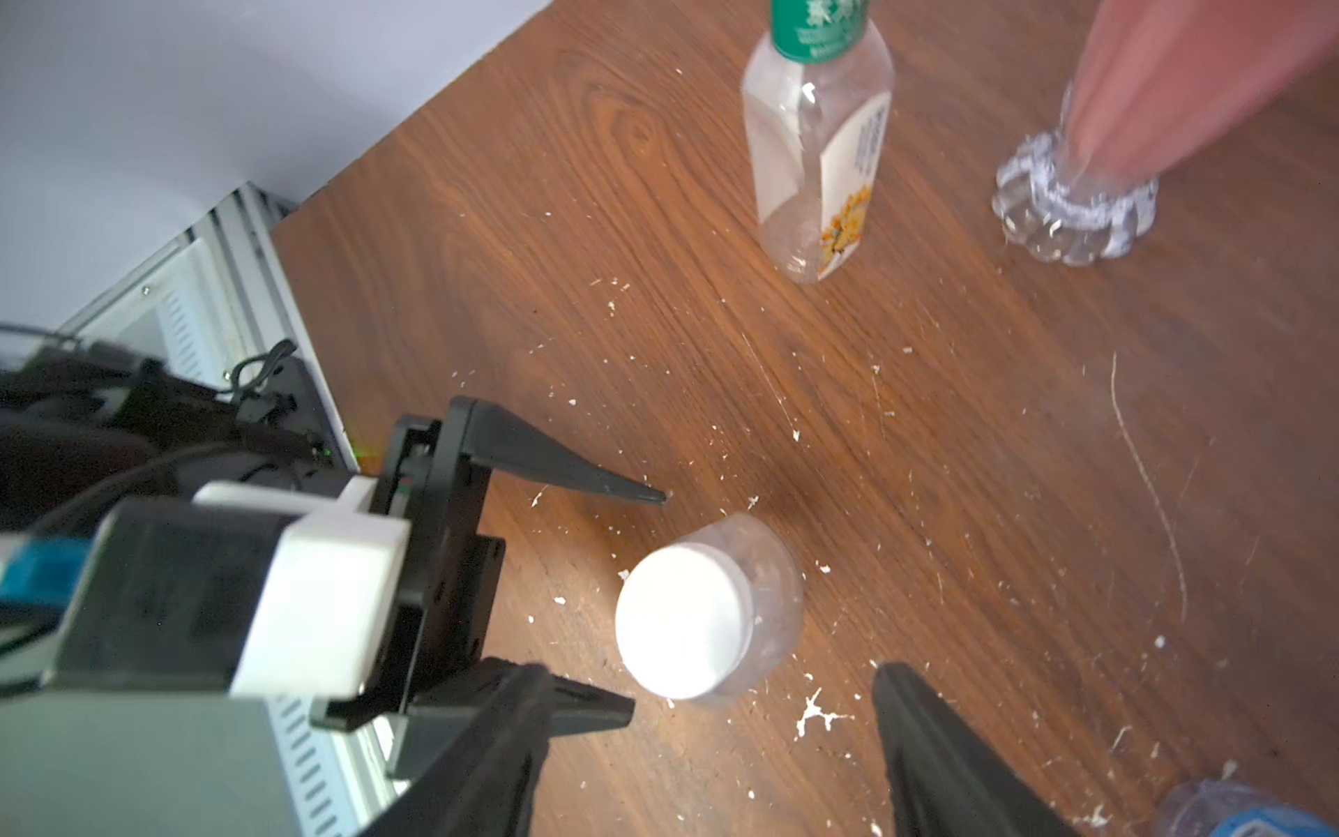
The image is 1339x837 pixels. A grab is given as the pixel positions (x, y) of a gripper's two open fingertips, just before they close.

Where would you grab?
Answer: [[644, 531], [793, 684]]

